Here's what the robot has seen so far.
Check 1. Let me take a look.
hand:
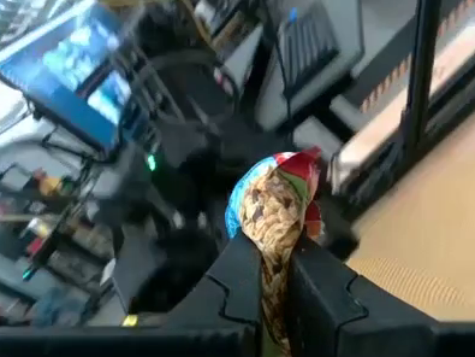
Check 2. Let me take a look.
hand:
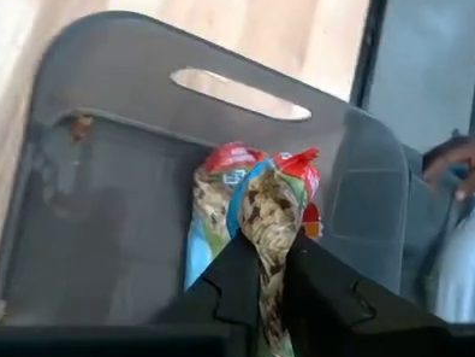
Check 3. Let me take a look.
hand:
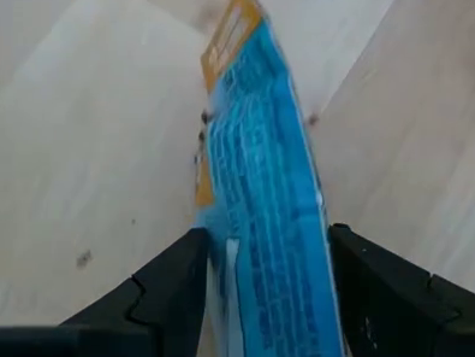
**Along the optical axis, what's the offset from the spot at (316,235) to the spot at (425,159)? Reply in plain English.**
5.7 centimeters more distance.

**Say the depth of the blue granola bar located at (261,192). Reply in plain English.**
9.3 centimeters or so.

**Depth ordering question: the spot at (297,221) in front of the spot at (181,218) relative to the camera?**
Yes.

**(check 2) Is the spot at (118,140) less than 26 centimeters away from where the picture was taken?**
Yes.

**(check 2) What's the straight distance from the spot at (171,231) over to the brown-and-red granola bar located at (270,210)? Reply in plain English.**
~10.0 centimeters

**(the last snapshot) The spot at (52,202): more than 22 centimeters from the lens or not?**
No.

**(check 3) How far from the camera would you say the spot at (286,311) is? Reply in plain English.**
Around 8.6 centimeters.

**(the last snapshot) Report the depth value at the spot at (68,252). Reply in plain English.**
Maybe 12.7 centimeters.

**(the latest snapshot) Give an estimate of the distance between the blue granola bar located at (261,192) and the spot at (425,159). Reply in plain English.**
Straight line: 7.9 centimeters.

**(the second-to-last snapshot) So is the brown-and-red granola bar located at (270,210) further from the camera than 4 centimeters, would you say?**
Yes.

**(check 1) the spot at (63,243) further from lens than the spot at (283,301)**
Yes.

